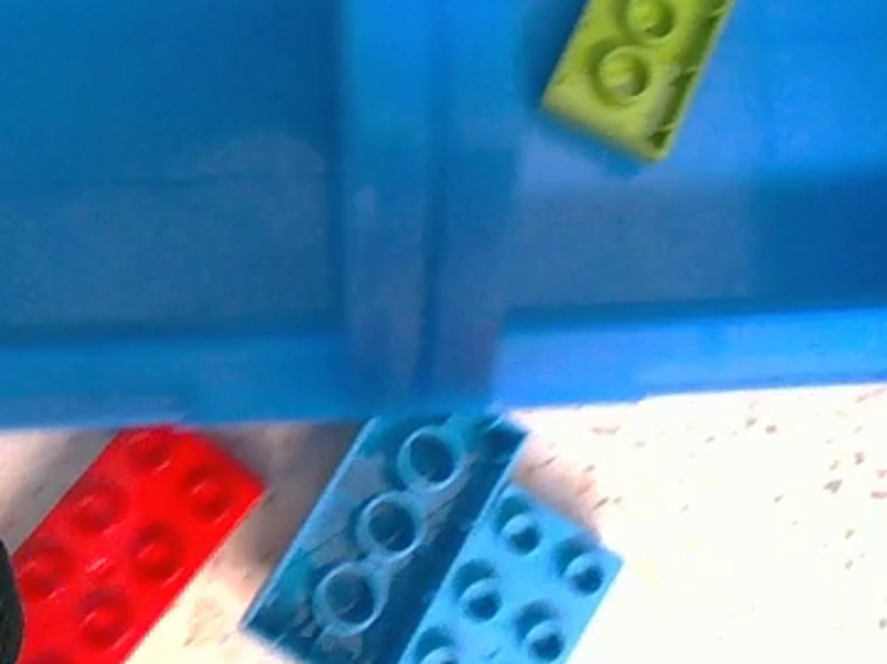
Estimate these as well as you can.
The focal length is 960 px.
If someone pokes the right side of the lime brick located at 652,15 from the camera's perspective, does it slide closer or farther with respect to the red brick located at 128,569?
=> closer
Rotate the picture so its right edge becomes the top. Is the lime brick located at 652,15 now below or above the red brick located at 128,569?
=> above
Which of the image's two halves, right or left, should you print if you want the part of the tray located at 40,375 out of the print?
=> right
Trimming the picture strip by strip from its bottom, does the red brick located at 128,569 survive longer than the lime brick located at 652,15?
=> no
